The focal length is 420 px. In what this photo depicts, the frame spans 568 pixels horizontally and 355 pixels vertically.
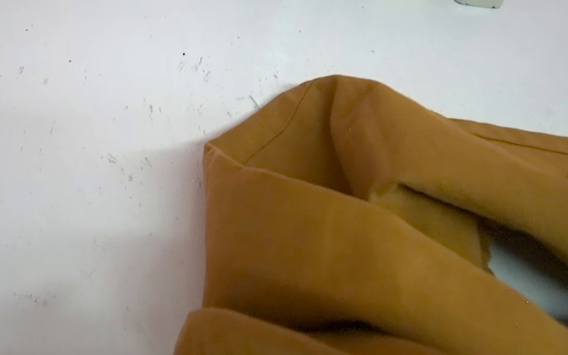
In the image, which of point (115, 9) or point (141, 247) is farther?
point (115, 9)

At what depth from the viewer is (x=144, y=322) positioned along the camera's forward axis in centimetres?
15.7

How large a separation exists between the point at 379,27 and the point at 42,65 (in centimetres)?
22.3

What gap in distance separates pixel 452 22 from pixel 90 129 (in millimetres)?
259

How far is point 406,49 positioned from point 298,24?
7.0 centimetres

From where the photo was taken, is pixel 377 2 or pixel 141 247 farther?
pixel 377 2

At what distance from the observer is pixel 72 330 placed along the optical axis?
148 millimetres

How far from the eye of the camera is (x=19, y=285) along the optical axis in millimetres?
151

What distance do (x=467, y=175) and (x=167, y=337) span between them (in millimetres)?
121

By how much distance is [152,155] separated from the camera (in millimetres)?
202

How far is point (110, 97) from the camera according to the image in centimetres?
21.8

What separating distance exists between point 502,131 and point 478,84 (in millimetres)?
40

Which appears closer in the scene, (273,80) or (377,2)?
(273,80)

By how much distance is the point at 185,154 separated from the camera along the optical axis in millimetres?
208

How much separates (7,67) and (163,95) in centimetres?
9.5

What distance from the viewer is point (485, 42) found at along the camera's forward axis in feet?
1.061

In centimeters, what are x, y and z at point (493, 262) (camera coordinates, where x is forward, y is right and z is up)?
(19.9, 8.1, -3.2)

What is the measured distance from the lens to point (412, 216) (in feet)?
0.574

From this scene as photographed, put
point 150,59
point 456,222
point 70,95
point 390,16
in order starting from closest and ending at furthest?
1. point 456,222
2. point 70,95
3. point 150,59
4. point 390,16

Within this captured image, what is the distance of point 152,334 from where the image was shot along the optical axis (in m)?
0.156

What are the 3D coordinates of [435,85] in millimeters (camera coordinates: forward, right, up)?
(283, 86, 52)

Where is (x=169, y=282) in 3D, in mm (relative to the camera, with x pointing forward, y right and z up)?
(169, -48, -41)

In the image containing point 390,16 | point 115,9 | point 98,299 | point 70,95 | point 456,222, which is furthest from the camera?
point 390,16
